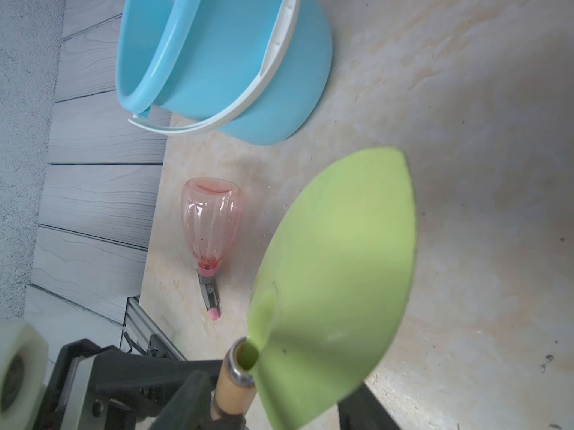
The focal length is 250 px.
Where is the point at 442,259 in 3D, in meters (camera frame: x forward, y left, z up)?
(0.201, -0.120, -0.033)

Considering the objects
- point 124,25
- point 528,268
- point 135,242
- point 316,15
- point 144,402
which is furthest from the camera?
point 135,242

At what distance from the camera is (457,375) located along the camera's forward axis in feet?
0.599

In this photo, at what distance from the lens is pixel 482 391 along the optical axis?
0.172 meters

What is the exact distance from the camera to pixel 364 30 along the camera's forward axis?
0.282 m

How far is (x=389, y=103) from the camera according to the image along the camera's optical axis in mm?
251

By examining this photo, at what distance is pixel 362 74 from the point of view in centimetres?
27.6

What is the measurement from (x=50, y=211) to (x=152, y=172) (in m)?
0.225

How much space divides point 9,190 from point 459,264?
0.748 m

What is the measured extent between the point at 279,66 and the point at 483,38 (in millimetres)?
159

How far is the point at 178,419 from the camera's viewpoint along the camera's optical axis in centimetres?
6.4

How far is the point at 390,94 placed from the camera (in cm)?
25.2

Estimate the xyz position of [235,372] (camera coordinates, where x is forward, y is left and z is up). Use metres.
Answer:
(0.111, 0.024, -0.068)

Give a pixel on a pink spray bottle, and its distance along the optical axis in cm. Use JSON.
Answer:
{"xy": [212, 221], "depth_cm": 32.3}

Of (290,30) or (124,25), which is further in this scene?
(124,25)

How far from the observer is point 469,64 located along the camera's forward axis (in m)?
0.213

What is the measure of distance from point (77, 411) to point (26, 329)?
0.054 meters

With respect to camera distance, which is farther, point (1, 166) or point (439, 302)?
point (1, 166)
